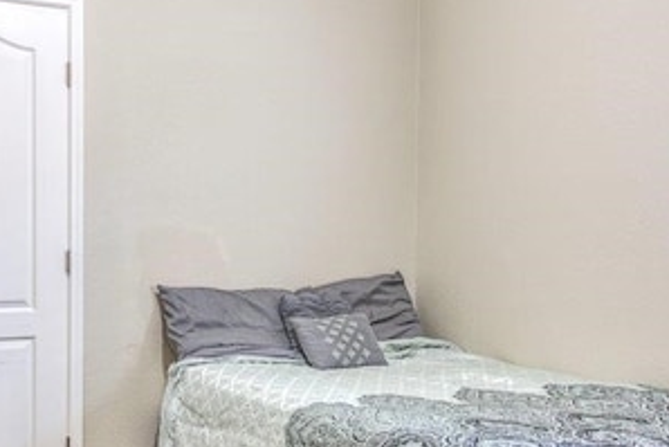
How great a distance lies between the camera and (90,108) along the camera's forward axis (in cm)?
365

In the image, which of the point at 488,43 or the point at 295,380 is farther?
the point at 488,43

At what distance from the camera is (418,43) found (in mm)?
4515

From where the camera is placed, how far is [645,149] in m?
3.38

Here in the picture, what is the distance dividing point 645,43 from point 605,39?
188 mm

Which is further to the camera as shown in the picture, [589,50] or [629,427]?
[589,50]

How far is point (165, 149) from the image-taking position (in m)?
3.83

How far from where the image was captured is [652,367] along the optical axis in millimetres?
3338

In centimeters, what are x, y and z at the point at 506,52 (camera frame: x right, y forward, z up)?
(73, 399, 73)

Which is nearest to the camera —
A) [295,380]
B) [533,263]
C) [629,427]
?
[629,427]

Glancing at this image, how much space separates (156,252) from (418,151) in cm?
144

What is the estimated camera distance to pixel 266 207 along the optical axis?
13.4 feet

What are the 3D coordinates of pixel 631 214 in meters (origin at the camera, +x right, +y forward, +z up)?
(1.08, 3.42, 0.03)

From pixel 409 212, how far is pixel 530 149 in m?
0.82

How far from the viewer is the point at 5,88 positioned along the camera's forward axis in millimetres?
3442

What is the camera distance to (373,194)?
14.4 feet

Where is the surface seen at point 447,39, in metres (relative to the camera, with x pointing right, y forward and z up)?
(0.53, 4.34, 0.86)

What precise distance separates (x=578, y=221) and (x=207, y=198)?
1539mm

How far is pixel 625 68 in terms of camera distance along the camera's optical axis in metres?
3.47

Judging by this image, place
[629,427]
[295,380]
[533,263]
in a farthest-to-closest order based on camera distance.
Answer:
[533,263] > [295,380] > [629,427]

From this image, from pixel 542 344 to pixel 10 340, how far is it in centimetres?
215

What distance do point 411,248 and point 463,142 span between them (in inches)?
23.9
